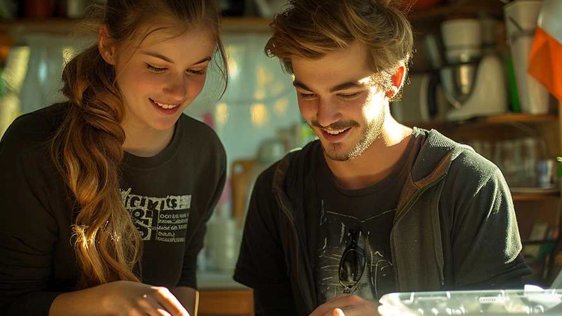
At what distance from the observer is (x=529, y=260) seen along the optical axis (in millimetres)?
2244

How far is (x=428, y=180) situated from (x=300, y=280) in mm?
360

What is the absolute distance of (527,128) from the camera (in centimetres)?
269

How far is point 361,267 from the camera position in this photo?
138cm

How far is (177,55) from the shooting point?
4.37 ft

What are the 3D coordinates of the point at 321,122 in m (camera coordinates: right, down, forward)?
(0.09, -0.08, 1.37)

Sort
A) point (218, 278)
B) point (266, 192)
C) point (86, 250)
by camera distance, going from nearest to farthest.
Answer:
point (86, 250) < point (266, 192) < point (218, 278)

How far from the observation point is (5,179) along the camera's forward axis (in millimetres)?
1314

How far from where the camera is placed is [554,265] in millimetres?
2207

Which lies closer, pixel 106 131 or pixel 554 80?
pixel 106 131

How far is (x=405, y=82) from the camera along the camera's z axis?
6.48ft

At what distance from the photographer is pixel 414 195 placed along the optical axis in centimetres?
134

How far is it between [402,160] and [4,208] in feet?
2.83

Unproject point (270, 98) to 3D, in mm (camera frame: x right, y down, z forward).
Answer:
(-51, -297, 3191)

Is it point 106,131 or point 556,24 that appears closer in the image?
point 106,131

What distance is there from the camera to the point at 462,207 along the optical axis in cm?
133

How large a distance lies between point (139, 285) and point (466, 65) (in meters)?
1.88

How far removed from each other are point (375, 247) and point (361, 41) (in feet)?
1.48

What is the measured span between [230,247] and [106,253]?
1.70m

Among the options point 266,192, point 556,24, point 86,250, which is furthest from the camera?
point 556,24

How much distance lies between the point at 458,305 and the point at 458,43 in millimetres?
1868

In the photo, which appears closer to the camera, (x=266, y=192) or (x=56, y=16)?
(x=266, y=192)

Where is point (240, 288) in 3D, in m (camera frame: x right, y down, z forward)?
(-0.17, 0.56, 2.75)
